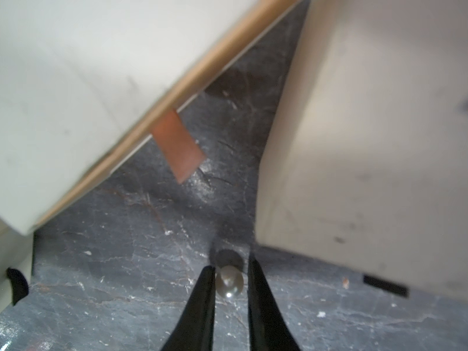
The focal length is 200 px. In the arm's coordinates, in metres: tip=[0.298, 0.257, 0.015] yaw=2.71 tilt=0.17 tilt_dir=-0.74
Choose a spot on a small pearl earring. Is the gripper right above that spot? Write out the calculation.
Small pearl earring: pixel (229, 282)
Going straight down, the gripper lands at: (229, 282)
Error right in the picture ≈ 0.000 m
Error up in the picture ≈ 0.001 m
Picture right, in the arm's axes = (cos(yaw), sin(yaw)) = (cos(2.71), sin(2.71)) = (-0.908, 0.418)
Picture up, in the arm's axes = (-sin(yaw), cos(yaw)) = (-0.418, -0.908)
Move = error right * picture right + error up * picture up = 0.000 * (-0.908, 0.418) + 0.001 * (-0.418, -0.908) = (0.000, -0.001) m
New position = tip + move = (0.298, 0.257) + (0.000, -0.001) = (0.298, 0.256) m
Length of the move = sqrt(0.000^2 + (-0.001)^2) = 0.001 m
Lined up (within 0.02 m)? 0.001 < 0.02, so yes
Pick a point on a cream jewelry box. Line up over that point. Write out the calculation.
Cream jewelry box: pixel (43, 91)
Going straight down, the gripper lands at: (229, 282)
Error right in the picture ≈ -0.031 m
Error up in the picture ≈ 0.082 m
Picture right, in the arm's axes = (cos(yaw), sin(yaw)) = (cos(2.71), sin(2.71)) = (-0.908, 0.418)
Picture up, in the arm's axes = (-sin(yaw), cos(yaw)) = (-0.418, -0.908)
Move = error right * picture right + error up * picture up = -0.031 * (-0.908, 0.418) + 0.082 * (-0.418, -0.908) = (-0.006, -0.087) m
New position = tip + move = (0.298, 0.257) + (-0.006, -0.087) = (0.292, 0.170) m
Length of the move = sqrt((-0.006)^2 + (-0.087)^2) = 0.087 m
Already lined up (within 0.02 m)? 0.087 >= 0.02, so no
